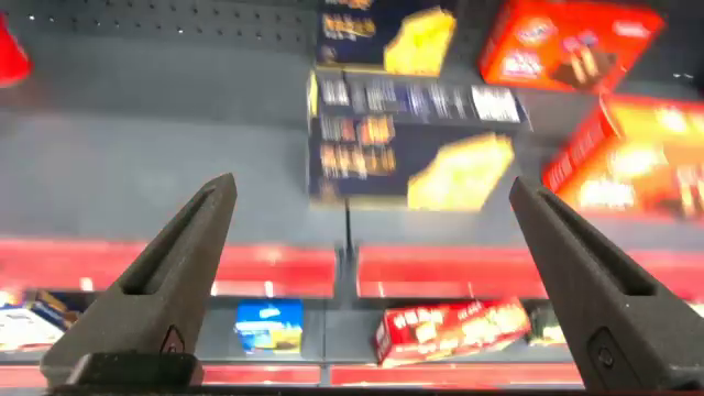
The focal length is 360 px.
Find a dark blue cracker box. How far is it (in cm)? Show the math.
Position in the image: (270, 318)
Edge pixels: (234, 326), (301, 326)
Apparent span = 301 - 234 = 67 px
Real span ≈ 9.9 cm
Distance from the camera = focal length * real span / apparent span = 360 * 9.9 / 67 = 53.2 cm
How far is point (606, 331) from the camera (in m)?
0.077
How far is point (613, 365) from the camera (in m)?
0.075
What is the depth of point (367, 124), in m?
0.249
